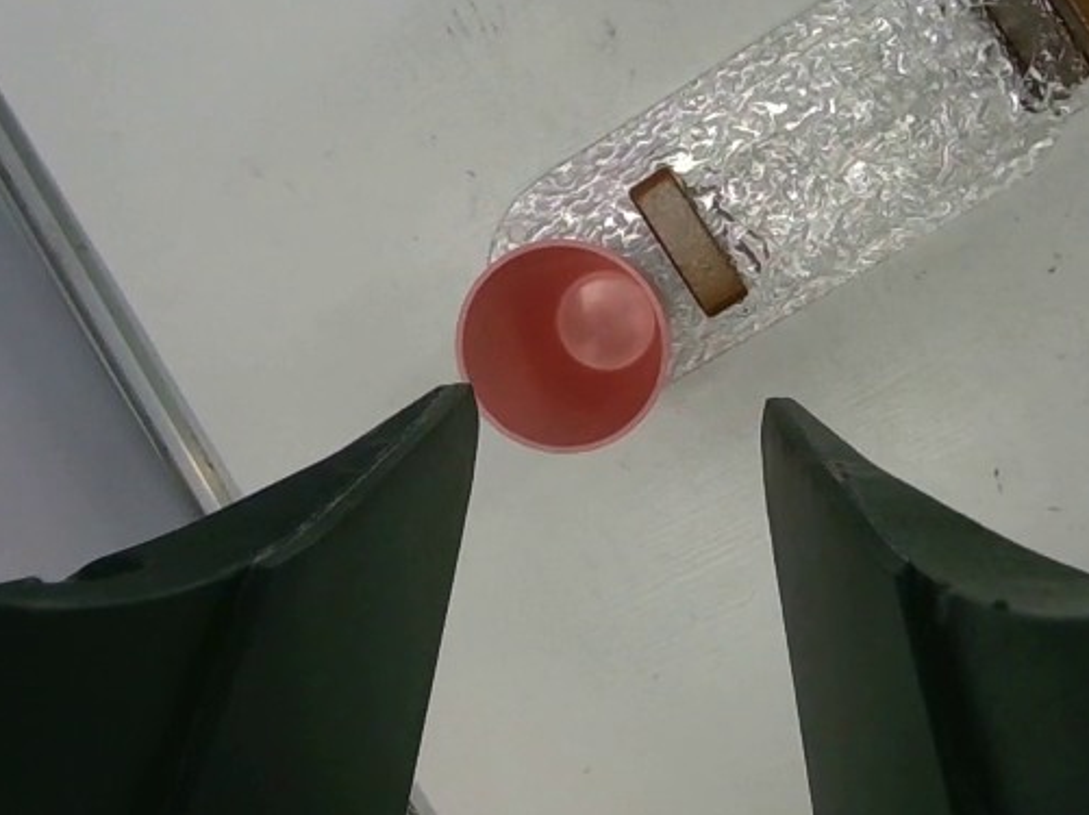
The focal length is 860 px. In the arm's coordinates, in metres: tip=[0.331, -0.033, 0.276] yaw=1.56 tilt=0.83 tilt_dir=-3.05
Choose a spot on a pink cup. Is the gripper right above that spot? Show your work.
Pink cup: pixel (564, 348)
Where the gripper would land: (700, 317)
Gap right in the picture ≈ -0.065 m
Gap up in the picture ≈ -0.016 m
Picture right, in the arm's axes = (cos(yaw), sin(yaw)) = (cos(1.56), sin(1.56)) = (0.011, 1.000)
Picture up, in the arm's axes = (-sin(yaw), cos(yaw)) = (-1.000, 0.011)
Move = gap right * picture right + gap up * picture up = -0.065 * (0.011, 1.000) + (-0.016) * (-1.000, 0.011) = (0.015, -0.065) m
Target = tip + move = (0.331, -0.033) + (0.015, -0.065) = (0.346, -0.098) m
Length of the move = sqrt(0.015^2 + (-0.065)^2) = 0.067 m
Lined up (within 0.02 m)? 0.067 >= 0.02, so no
